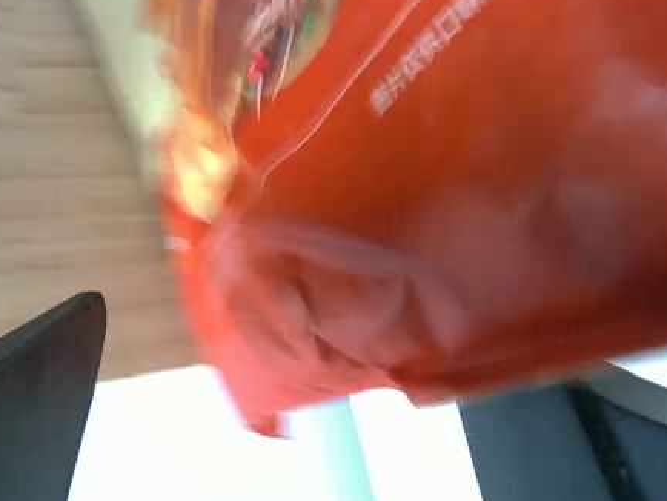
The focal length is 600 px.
From the jaws, how far left or right is the orange-red bag at pixel [475, 174]?
1) 3.0 cm to the right
2) 3.0 cm to the left
1
the depth at the orange-red bag at pixel [475, 174]?
1) 8.6 cm
2) 5.1 cm
1
